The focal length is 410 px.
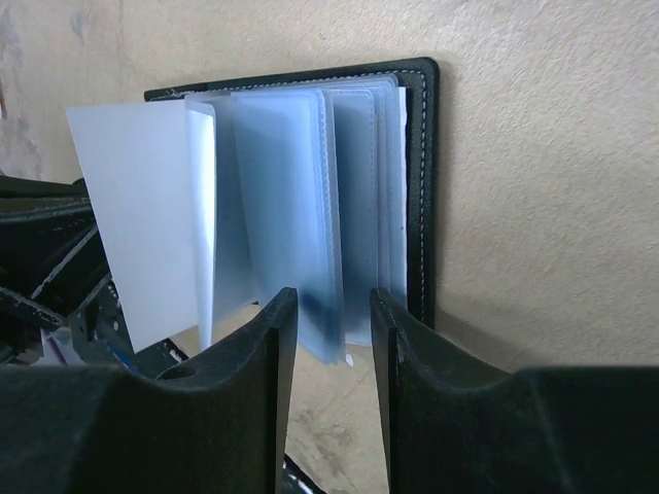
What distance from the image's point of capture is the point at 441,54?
0.12m

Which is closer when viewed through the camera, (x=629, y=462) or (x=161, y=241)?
(x=629, y=462)

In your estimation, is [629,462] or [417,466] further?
[417,466]

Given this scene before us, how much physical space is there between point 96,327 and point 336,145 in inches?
13.06

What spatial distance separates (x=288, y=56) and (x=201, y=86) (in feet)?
0.18

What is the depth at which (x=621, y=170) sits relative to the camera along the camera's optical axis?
10.2cm

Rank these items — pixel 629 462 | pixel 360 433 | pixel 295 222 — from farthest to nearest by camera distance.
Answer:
1. pixel 360 433
2. pixel 295 222
3. pixel 629 462

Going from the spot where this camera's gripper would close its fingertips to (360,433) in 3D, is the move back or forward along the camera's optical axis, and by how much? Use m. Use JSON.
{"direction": "forward", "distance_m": 0.044}

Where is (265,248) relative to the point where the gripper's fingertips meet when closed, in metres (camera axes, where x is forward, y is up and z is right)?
(0.007, 0.017, -0.026)

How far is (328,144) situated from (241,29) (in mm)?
83

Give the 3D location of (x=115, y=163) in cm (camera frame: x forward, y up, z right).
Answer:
(13.6, 3.0, -7.5)

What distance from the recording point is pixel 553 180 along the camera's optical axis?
0.11m

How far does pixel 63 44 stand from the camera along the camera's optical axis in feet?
0.85

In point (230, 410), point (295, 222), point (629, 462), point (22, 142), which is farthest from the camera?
point (22, 142)

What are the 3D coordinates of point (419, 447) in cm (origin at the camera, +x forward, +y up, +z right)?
(6.6, -3.2, 1.4)

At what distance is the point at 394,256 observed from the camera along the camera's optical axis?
5.47 inches

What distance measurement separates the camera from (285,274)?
0.496ft

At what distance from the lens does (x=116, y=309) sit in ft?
1.07

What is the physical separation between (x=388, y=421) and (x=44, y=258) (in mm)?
181

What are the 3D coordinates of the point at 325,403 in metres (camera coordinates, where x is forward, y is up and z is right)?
(0.203, -0.076, -0.005)

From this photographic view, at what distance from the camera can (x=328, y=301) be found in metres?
0.14

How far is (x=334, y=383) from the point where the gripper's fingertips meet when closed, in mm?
65

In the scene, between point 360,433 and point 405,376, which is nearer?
point 405,376

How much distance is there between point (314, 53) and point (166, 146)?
6.4 centimetres

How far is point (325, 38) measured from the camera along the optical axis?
0.14 m

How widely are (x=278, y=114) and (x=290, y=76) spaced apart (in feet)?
0.11

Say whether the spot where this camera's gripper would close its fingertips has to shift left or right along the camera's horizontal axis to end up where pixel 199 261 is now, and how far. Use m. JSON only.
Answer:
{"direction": "left", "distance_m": 0.052}
